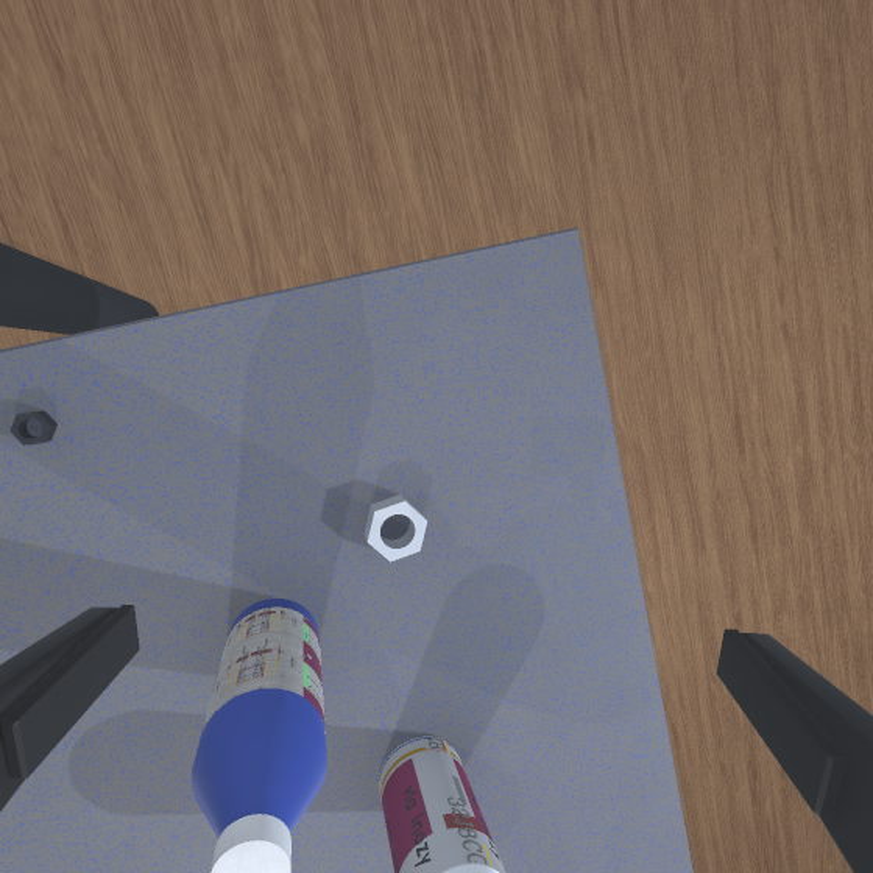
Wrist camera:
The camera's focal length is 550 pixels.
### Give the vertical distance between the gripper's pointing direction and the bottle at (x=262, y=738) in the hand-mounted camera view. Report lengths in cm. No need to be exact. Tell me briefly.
14 cm down.

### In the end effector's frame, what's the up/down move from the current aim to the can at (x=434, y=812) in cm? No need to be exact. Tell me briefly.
Should be 26 cm down.

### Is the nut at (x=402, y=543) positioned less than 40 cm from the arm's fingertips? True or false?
True

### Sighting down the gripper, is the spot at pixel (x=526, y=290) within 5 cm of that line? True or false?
False

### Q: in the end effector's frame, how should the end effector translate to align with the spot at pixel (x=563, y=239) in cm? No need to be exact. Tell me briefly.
Go 9 cm right and 10 cm up.

